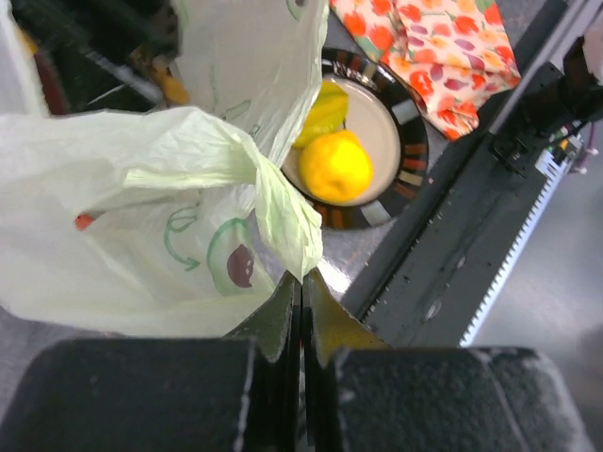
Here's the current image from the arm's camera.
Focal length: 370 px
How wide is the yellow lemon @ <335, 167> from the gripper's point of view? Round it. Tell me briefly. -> Probably around 0.07m.
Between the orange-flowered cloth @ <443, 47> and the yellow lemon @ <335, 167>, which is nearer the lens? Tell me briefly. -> The yellow lemon, I think.
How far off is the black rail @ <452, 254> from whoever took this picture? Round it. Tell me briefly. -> Looks like 0.46m.
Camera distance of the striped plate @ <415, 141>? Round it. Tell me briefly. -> Looks like 0.45m.
